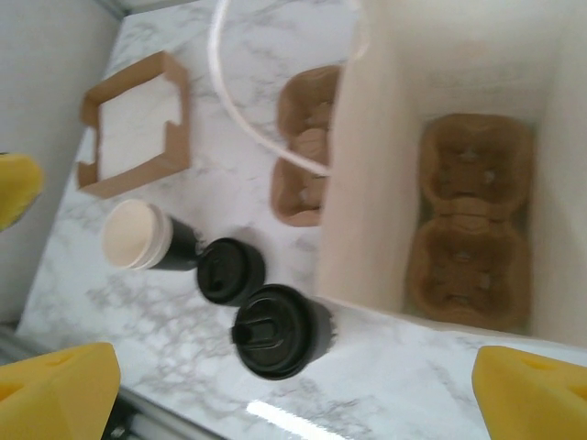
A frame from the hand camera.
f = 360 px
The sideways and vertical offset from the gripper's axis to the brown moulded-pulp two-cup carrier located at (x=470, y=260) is 18.2cm to the right and 12.1cm down.
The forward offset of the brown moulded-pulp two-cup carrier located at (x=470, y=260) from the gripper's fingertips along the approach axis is 25.8cm.
